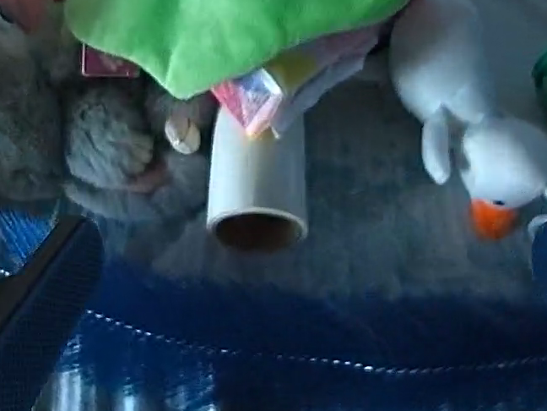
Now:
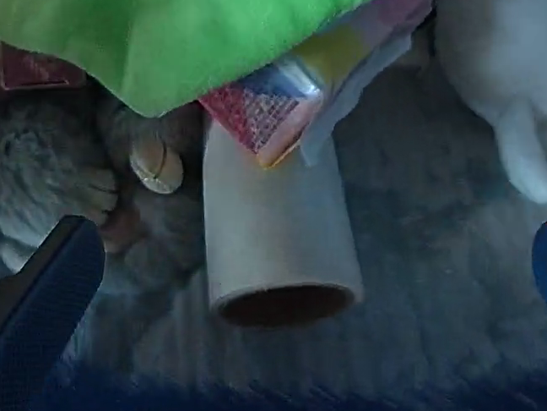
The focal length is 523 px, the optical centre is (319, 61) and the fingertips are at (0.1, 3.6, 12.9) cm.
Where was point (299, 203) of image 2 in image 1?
[272, 164]
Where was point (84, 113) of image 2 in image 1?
[136, 95]
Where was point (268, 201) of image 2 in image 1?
[249, 160]
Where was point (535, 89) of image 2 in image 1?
[454, 104]
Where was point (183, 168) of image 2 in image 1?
[200, 137]
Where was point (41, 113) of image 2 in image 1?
[107, 93]
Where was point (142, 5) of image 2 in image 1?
[180, 32]
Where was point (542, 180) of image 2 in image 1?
[443, 167]
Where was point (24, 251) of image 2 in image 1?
[82, 187]
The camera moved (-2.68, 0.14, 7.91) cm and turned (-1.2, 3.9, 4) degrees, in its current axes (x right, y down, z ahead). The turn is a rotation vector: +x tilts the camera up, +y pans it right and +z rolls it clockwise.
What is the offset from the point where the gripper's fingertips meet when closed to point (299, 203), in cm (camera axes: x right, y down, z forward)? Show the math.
In image 1: (272, 164)
Lens distortion: small
With the camera's turn undone = (272, 164) rotated by (1.2, -3.9, -4) degrees = (243, 158)
Shift in x = 243 - 299 = -56 px
Pixels from centre = 243 - 319 = -76 px
Depth = (focal length × move right - pixels from centre × move ahead) / shift = (523 × (-2.68) - (-76) × 7.91) / (-56) = (-1401.64 - (-601.16)) / (-56) = -800.48 / (-56) = 14.3 cm
Right of the camera = (x - centre x) × depth / focal length = (299 - 319) × 14.3 / 523 = -0.5 cm
Down from the camera = (y - centre y) × depth / focal length = (203 - 61) × 14.3 / 523 = 3.9 cm
Offset = (right, down, depth) - fingertips = (-0.5, 3.9, 14.3) - (0.1, 3.6, 12.9) = (-0.6, 0.3, 1.4) cm
Would closing now pinch that exact spot? maybe
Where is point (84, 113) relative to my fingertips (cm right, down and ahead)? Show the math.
In image 1: (136, 95)
Lens distortion: too large to triangulate
Depth ≈ 16.4 cm
Right of the camera ≈ -7.9 cm
Down from the camera ≈ 1.8 cm
Offset = (right, down, depth) - fingertips = (-7.9, 1.8, 16.4) - (0.1, 3.6, 12.9) = (-8.0, -1.8, 3.5) cm
Would closing now pinch that exact spot? no
